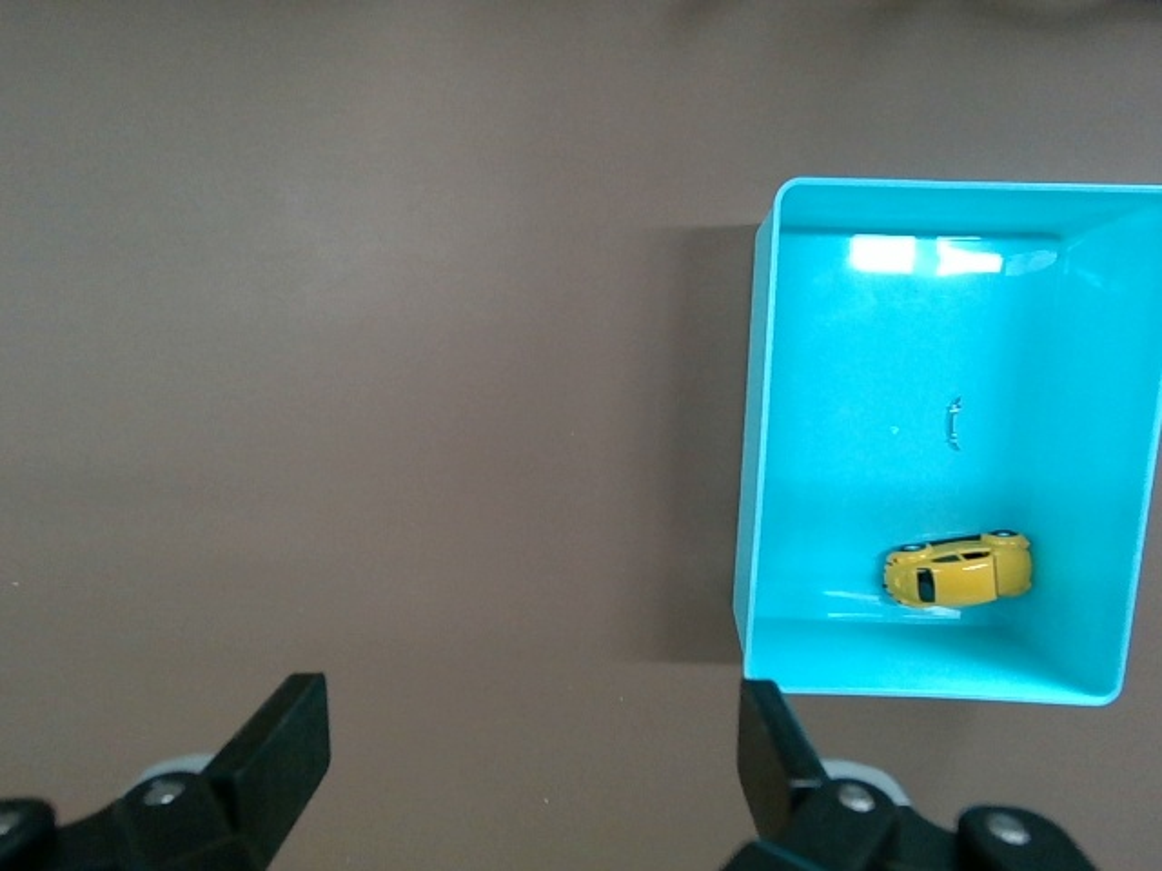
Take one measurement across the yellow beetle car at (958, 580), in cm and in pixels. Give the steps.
Physical span ≈ 4.8 cm
Opposite edges: (952, 539), (963, 605)
Span in the image = √((963 − 952)² + (605 − 539)²) = 67 px
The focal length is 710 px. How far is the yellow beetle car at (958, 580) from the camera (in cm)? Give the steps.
Distance from the camera = focal length × physical span ÷ span in the image = 710 × 4.8 ÷ 67 = 50.9 cm
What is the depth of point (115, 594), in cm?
56.6
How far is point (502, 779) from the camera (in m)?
0.574
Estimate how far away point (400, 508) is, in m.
0.547
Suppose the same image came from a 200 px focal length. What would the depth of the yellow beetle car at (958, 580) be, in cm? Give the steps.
Distance from the camera = focal length × physical span ÷ span in the image = 200 × 4.8 ÷ 67 = 14.3 cm
